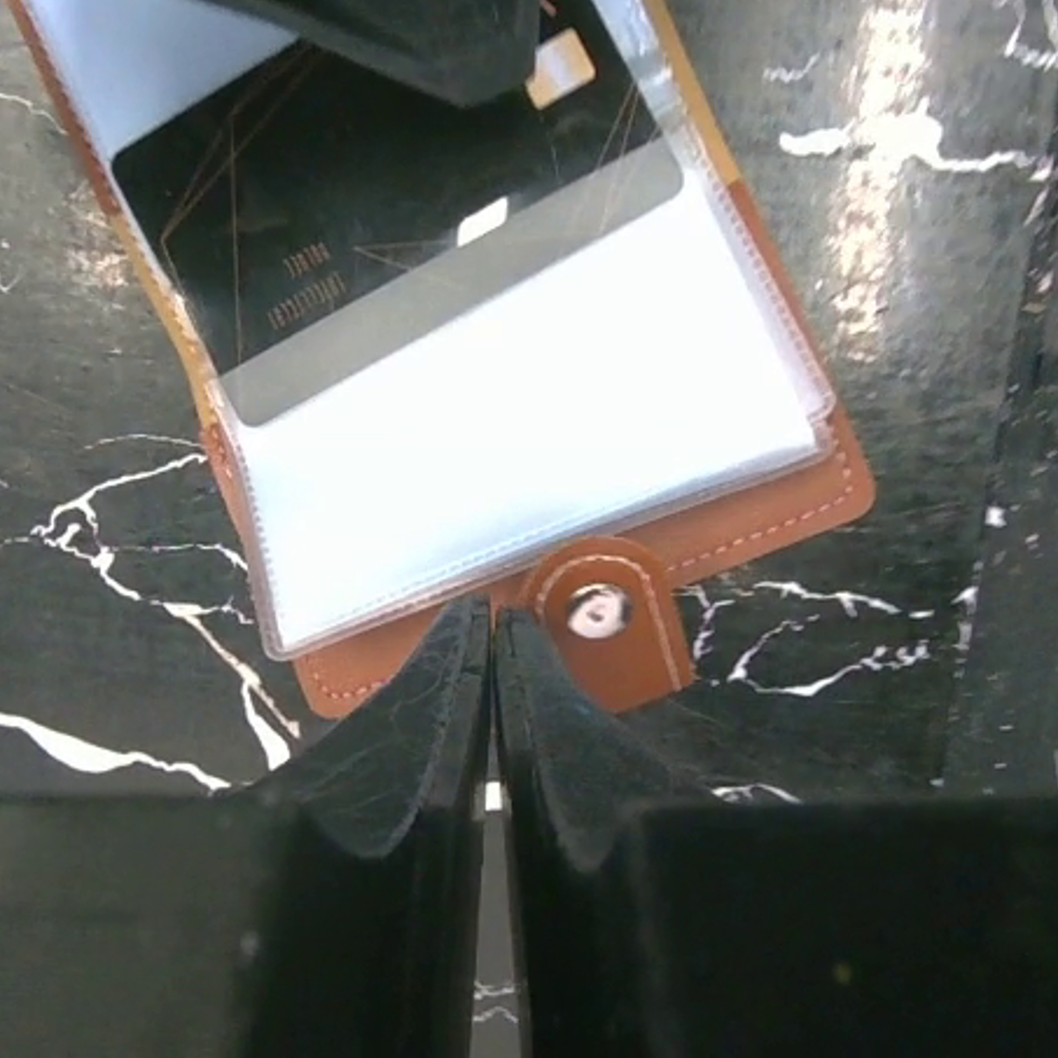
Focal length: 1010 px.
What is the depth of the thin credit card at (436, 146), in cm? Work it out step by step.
True span ≈ 8.4 cm
Opposite edges: (178, 288), (614, 50)
Span in the image = sqrt((614 - 178)^2 + (288 - 50)^2) = 497 px
Distance = focal length * true span / span in the image = 1010 * 8.4 / 497 = 17.1 cm
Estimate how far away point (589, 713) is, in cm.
9.9
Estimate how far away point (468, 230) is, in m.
0.17
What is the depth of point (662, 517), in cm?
15.5
